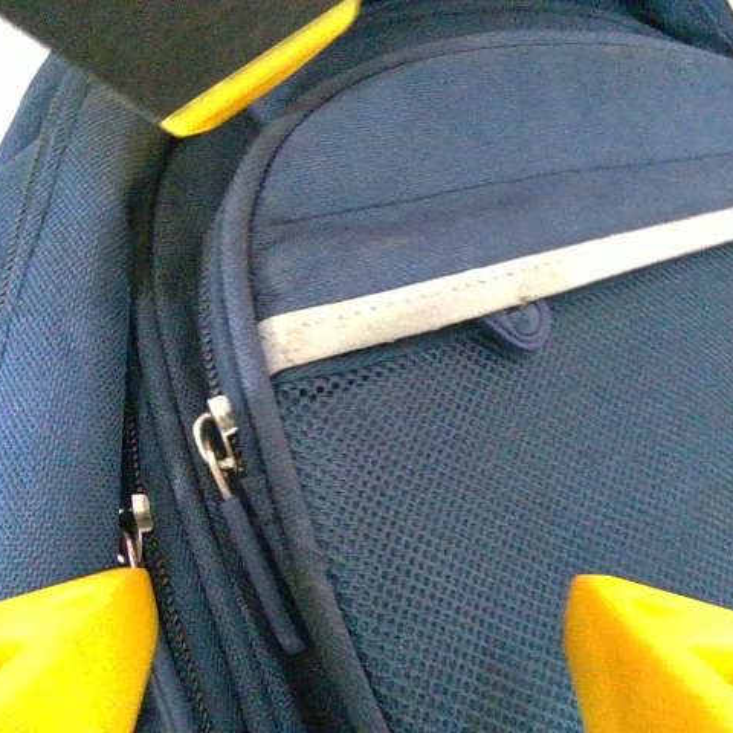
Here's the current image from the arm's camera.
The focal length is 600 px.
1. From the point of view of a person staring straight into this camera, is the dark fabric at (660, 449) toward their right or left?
left
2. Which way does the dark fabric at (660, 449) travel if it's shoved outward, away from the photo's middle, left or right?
right
